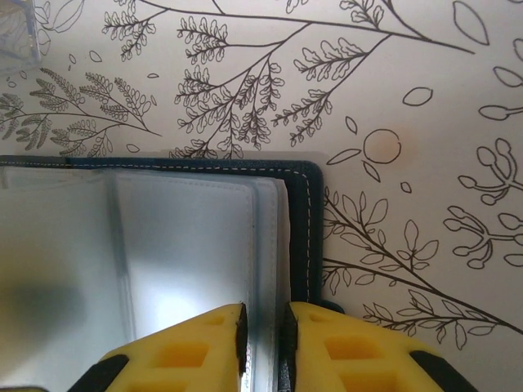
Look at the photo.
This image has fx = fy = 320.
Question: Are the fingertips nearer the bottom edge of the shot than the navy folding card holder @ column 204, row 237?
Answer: yes

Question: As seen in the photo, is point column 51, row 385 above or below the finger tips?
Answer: below

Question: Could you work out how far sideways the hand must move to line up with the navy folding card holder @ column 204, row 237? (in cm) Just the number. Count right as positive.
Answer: -1.9

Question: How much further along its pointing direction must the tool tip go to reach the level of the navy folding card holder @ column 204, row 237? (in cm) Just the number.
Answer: 1.4

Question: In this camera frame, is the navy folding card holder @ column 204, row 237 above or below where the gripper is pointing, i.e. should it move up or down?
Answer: up

